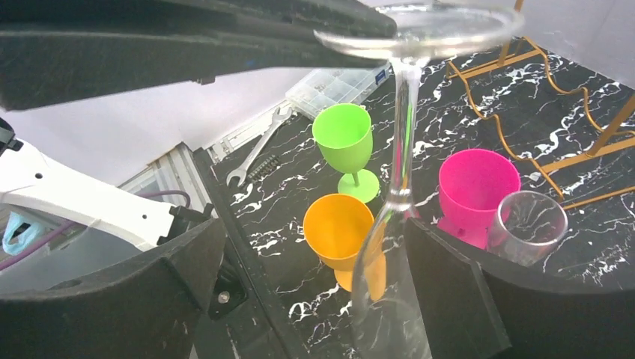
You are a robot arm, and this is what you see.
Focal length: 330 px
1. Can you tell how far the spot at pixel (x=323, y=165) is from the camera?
63.1 cm
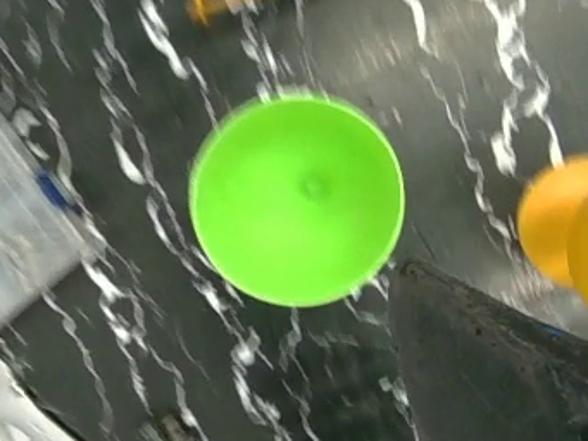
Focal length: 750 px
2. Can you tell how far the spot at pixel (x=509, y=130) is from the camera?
44.9 cm
